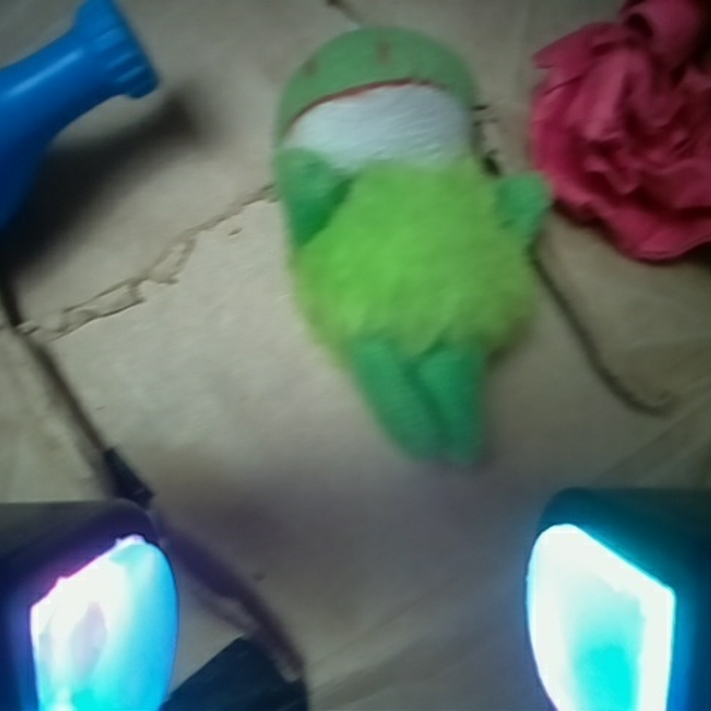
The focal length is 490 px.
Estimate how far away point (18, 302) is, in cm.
10.5
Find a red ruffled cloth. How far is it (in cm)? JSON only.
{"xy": [679, 132], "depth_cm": 7.6}
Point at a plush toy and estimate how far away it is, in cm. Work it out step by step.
Pixel: (412, 274)
Edges: (301, 68), (492, 350)
Apparent size = √((492 − 301)² + (350 − 68)²) = 341 px
True size ≈ 5.7 cm
Depth = focal length × true size / apparent size = 490 × 5.7 / 341 = 8.2 cm
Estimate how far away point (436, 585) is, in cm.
10.3
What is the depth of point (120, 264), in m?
0.106
